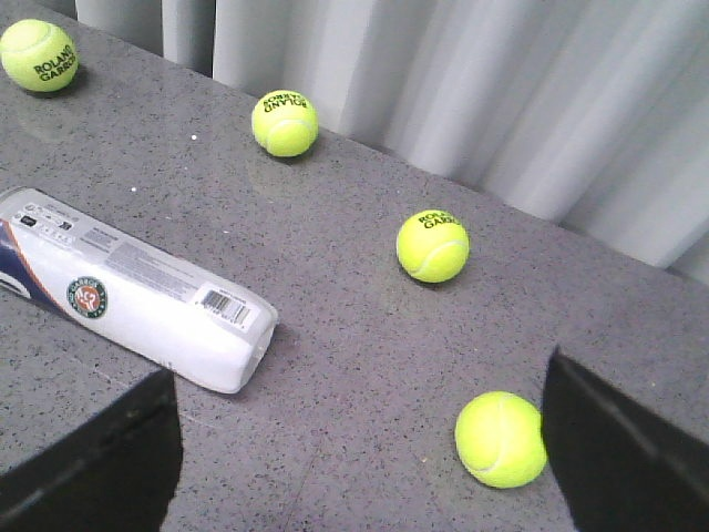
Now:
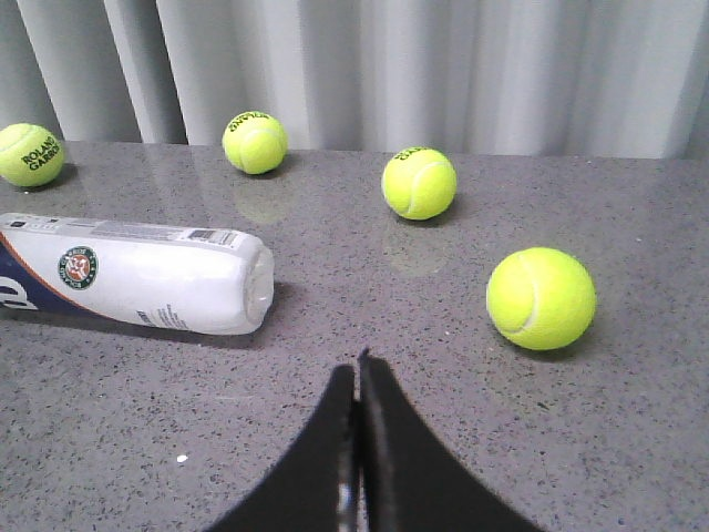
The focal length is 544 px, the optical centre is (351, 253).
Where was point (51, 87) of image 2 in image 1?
out of view
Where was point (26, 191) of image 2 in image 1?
[31, 95]
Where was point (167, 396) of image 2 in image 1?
hidden
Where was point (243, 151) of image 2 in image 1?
[271, 136]
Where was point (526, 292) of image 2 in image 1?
[494, 445]
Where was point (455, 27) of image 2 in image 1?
[525, 77]
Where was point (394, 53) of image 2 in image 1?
[455, 80]
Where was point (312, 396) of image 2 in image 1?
[283, 471]
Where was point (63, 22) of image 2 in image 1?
out of view
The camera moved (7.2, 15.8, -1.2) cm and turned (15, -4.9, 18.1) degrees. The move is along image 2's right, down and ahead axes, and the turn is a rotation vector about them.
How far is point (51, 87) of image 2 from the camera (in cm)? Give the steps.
Match in image 1: out of view, so can't triangulate
Estimated depth ~ 69.0 cm
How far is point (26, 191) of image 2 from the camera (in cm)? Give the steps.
Match in image 1: (31, 95)
Lens distortion: small
Without the rotation = (31, 95) rotated by (-15, 4.9, -18.1) degrees = (86, 335)
Parallax in y = 335 - 191 = 144 px
Pixels from centre = 335 - 253 = 82 px
Depth = (focal length * move down - pixels from centre * move ahead) / parallax = (544 * 15.8 - 82 * (-1.2)) / 144 = (8595.2 - (-98.4)) / 144 = 8693.6 / 144 = 60.4 cm
